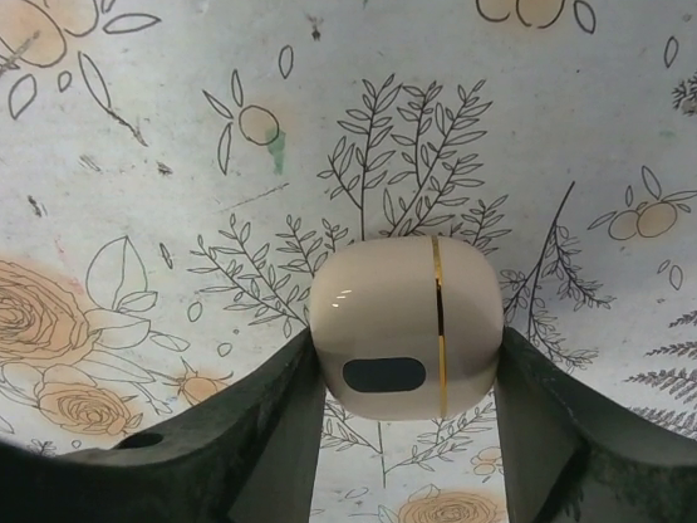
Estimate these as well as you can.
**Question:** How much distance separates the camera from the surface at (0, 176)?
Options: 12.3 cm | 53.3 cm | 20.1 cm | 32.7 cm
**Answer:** 12.3 cm

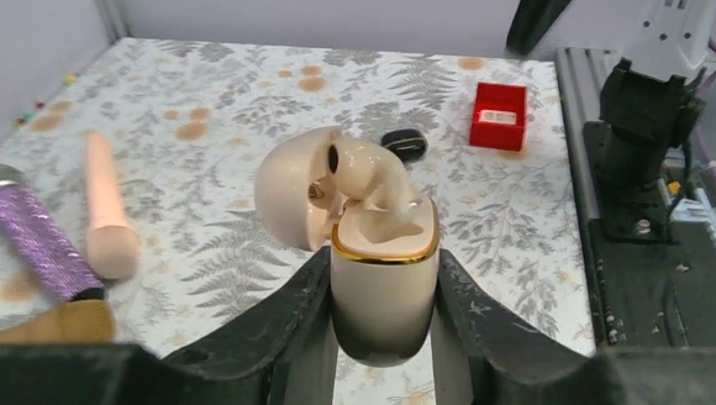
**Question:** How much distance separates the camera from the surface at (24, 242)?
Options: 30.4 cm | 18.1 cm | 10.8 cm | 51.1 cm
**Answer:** 51.1 cm

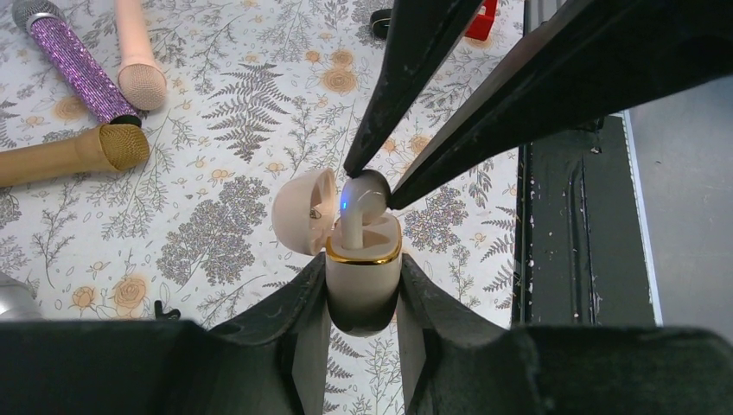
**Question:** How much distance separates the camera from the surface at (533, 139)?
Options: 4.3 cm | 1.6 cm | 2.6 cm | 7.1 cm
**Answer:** 7.1 cm

